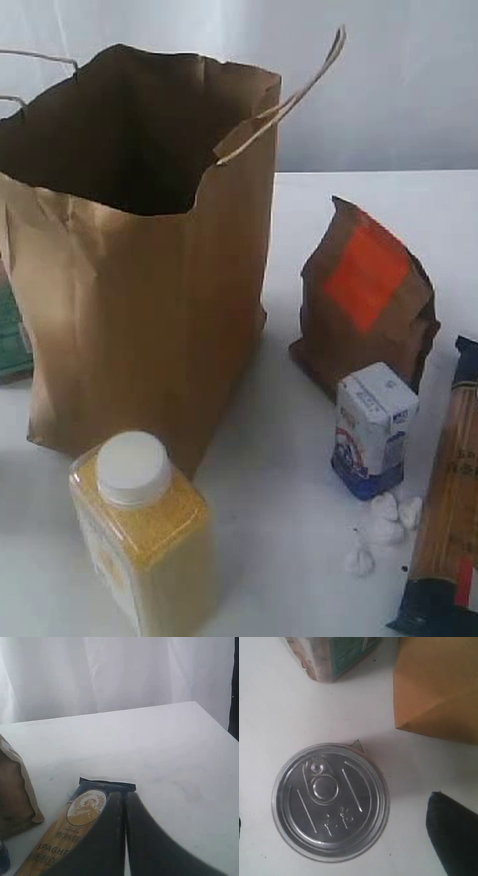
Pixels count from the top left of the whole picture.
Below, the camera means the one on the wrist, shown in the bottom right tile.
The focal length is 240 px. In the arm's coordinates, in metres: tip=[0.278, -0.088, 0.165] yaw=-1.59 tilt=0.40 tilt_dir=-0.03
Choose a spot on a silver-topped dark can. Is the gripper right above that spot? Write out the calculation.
Silver-topped dark can: pixel (330, 803)
Going straight down, the gripper lands at: (331, 798)
Error right in the picture ≈ -0.001 m
Error up in the picture ≈ -0.003 m
Picture right, in the arm's axes = (cos(yaw), sin(yaw)) = (cos(-1.59), sin(-1.59)) = (-0.019, -1.000)
Picture up, in the arm's axes = (-sin(yaw), cos(yaw)) = (1.000, -0.019)
Move = error right × picture right + error up × picture up = -0.001 × (-0.019, -1.000) + (-0.003) × (1.000, -0.019) = (-0.003, 0.001) m
Target = tip + move = (0.278, -0.088) + (-0.003, 0.001) = (0.275, -0.087) m
Length of the move = √((-0.003)² + 0.001²) = 0.003 m
Lined up (within 0.02 m)? 0.003 < 0.02, so yes
